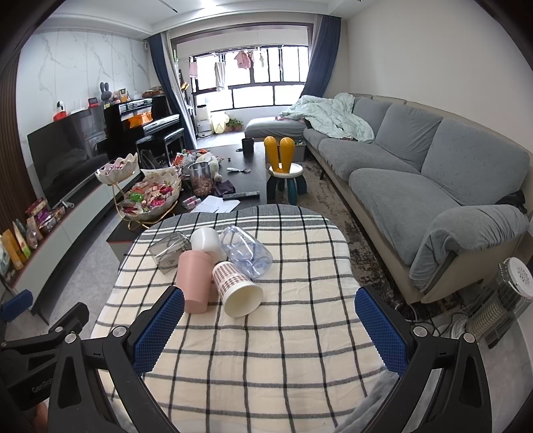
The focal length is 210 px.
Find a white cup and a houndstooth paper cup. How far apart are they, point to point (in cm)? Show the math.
White cup: at (204, 239), depth ≈ 41.9 cm
Houndstooth paper cup: at (241, 296), depth ≈ 32.0 cm
Difference across the image ≈ 12.8 cm
Depth difference = 41.9 - 32.0 = 9.9 cm
Straight-line distance = √(difference across the image² + depth difference²) = √(12.8² + 9.9²) = 16.2 cm
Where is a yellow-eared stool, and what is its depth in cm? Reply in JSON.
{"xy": [285, 170], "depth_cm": 142.4}
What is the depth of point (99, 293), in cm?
90.9
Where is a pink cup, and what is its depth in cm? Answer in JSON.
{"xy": [195, 265], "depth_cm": 35.9}
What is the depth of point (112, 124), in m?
1.639
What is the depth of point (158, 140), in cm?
220.7
